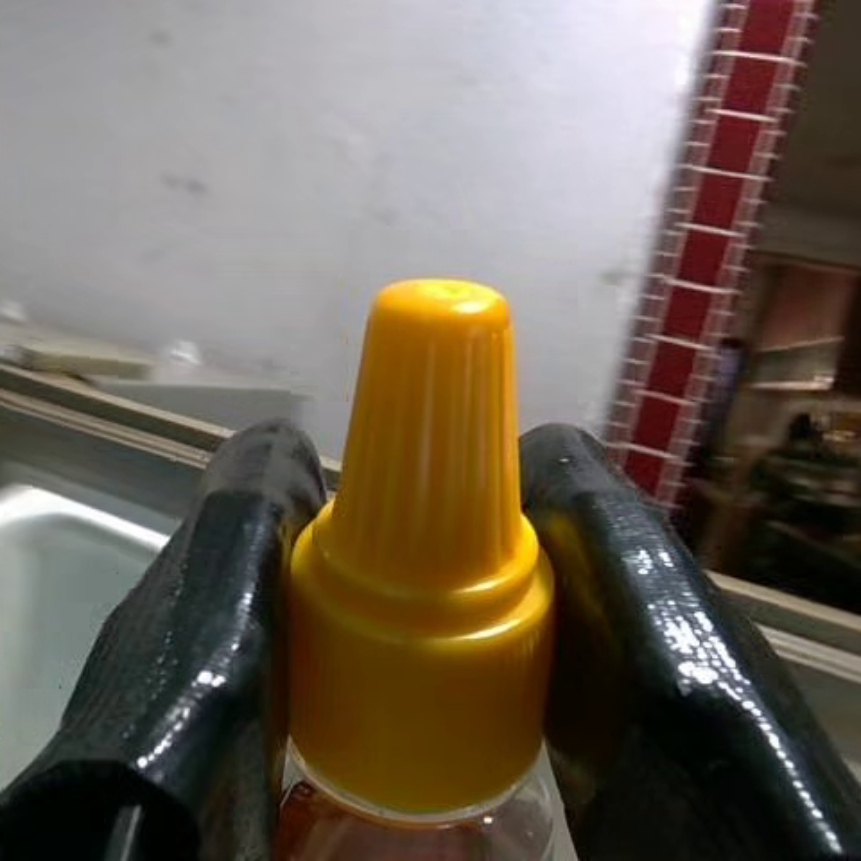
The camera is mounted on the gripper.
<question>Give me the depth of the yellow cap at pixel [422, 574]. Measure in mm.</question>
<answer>~65 millimetres</answer>
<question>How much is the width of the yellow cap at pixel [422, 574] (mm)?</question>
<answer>~24 millimetres</answer>
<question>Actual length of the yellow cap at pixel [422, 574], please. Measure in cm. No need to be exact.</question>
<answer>~5 centimetres</answer>
